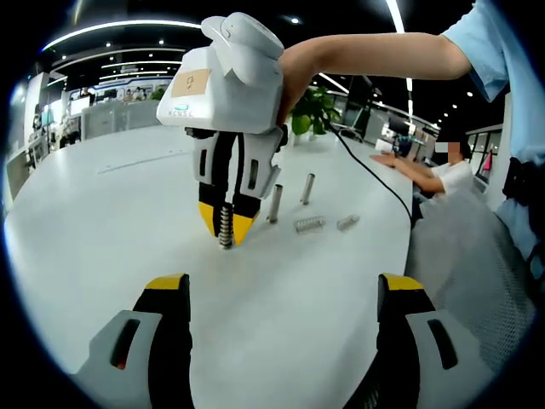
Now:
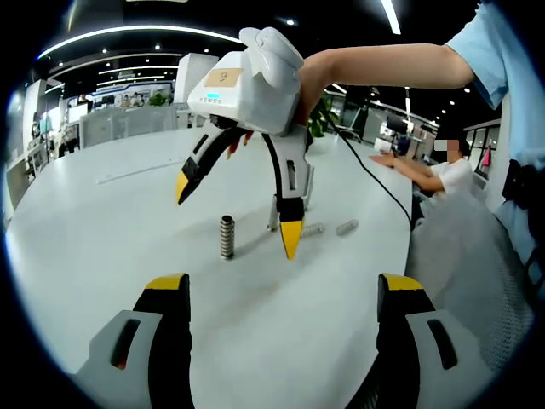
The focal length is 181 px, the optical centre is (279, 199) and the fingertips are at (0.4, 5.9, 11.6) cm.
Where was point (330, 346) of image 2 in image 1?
[329, 342]
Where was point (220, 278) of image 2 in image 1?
[219, 270]
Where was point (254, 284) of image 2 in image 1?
[253, 277]
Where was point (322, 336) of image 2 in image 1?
[321, 332]
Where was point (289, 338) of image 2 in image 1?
[287, 335]
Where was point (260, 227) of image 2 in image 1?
[259, 219]
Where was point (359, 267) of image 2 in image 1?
[359, 264]
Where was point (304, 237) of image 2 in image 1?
[304, 230]
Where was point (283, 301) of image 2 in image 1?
[283, 296]
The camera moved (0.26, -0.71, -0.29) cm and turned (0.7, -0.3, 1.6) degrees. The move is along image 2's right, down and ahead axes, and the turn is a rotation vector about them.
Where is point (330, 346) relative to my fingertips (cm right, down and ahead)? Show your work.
Match in image 1: (329, 342)
Lens distortion: too large to triangulate
Depth by eye ≈ 12.2 cm
Right of the camera ≈ 4.8 cm
Down from the camera ≈ 13.8 cm
From the fingertips = (right, down, depth) - fingertips = (4.8, 13.8, 12.2) - (0.4, 5.9, 11.6) = (4.4, 7.9, 0.6) cm
Between the fingers? no
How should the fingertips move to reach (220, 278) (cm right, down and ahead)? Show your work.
Match in image 1: (219, 270)
Lens distortion: too large to triangulate
Depth by eye ≈ 17.7 cm
Right of the camera ≈ -6.6 cm
Down from the camera ≈ 8.7 cm
From the fingertips = (right, down, depth) - fingertips = (-6.6, 8.7, 17.7) - (0.4, 5.9, 11.6) = (-7.0, 2.8, 6.1) cm
Between the fingers? no
